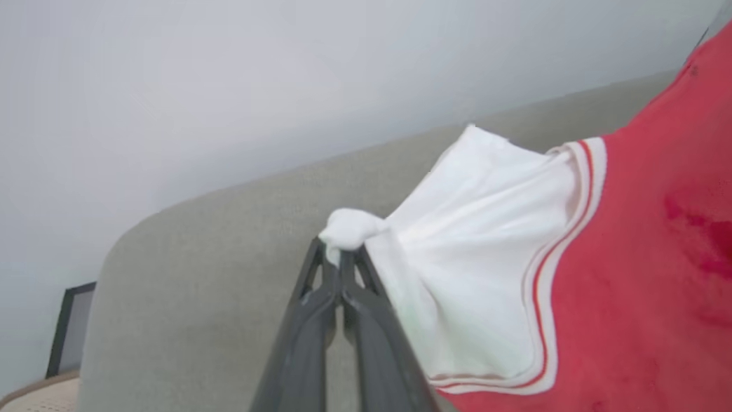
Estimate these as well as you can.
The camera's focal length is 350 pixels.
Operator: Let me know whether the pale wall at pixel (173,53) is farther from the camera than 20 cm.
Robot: yes
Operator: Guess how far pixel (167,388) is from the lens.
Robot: 29 cm
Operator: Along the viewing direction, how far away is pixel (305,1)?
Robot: 34 cm
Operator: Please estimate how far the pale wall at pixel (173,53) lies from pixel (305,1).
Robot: 16 cm
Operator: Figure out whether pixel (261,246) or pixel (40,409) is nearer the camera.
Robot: pixel (261,246)
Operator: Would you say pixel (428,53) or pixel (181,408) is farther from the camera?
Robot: pixel (428,53)
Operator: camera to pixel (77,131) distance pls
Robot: 39 cm
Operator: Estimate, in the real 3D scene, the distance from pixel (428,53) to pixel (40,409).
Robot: 73 cm
